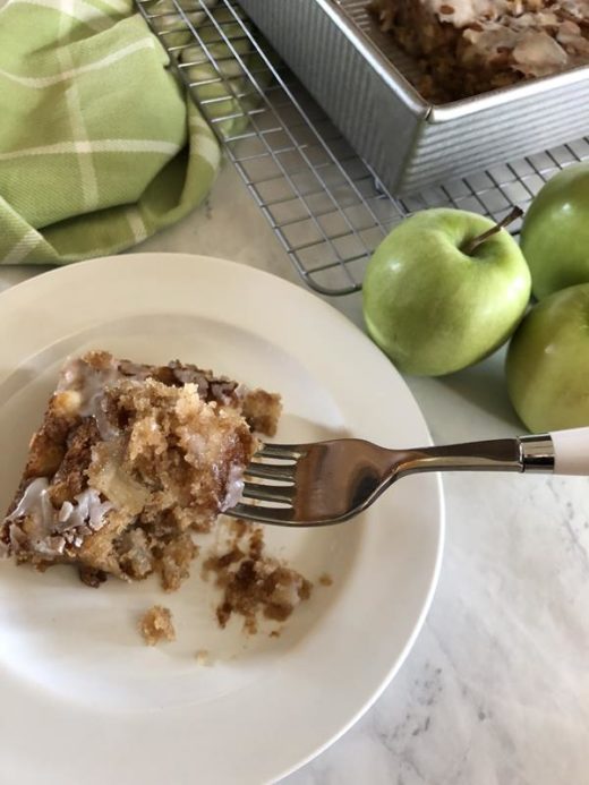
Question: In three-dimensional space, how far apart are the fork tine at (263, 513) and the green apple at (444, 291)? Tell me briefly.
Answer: Roughly 12.1 centimetres.

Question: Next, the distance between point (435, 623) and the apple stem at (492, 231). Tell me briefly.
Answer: About 16.7 centimetres, straight-line.

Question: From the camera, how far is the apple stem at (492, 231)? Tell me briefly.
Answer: 49.5 centimetres from the camera.

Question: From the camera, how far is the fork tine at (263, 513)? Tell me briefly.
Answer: About 46.5 centimetres from the camera.

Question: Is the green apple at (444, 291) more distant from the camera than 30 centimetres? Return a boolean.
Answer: true

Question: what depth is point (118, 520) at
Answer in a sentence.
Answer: Point (118, 520) sits about 46.4 centimetres away.

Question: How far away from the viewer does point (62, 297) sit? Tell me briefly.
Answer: Roughly 52.0 centimetres.

